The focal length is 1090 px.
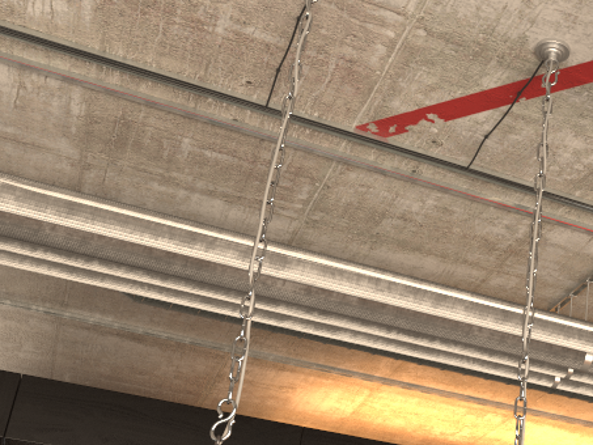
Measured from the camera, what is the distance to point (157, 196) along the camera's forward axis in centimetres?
431

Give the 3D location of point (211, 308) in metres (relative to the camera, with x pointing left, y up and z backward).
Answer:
(0.29, -0.31, -4.18)

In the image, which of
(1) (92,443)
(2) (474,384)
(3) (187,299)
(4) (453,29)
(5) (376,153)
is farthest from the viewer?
(2) (474,384)

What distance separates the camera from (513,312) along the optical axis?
3.86 meters

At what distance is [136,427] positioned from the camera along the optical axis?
17.1ft

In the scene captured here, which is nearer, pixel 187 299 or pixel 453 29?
pixel 453 29

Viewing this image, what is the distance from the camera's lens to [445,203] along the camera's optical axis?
3.96 m

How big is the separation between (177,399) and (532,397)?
2.01 metres

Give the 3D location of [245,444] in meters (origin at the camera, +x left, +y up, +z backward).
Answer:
(0.23, -1.03, -5.27)

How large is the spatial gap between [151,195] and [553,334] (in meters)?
1.55

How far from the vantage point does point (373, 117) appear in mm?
3570

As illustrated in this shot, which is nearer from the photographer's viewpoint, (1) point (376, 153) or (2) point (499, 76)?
(2) point (499, 76)

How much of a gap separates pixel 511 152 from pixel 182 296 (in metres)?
1.32

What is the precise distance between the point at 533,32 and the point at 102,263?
173 cm

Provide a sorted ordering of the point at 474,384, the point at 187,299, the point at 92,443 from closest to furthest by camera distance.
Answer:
the point at 187,299 → the point at 92,443 → the point at 474,384

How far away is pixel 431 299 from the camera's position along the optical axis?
3.82 metres

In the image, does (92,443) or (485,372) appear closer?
(485,372)

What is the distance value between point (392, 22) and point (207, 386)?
3404 millimetres

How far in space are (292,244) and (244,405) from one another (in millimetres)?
2111

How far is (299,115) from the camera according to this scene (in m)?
3.62

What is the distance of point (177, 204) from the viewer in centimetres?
434

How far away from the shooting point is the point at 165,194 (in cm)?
428

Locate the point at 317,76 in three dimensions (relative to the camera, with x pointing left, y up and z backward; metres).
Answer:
(-0.07, 0.44, -3.44)
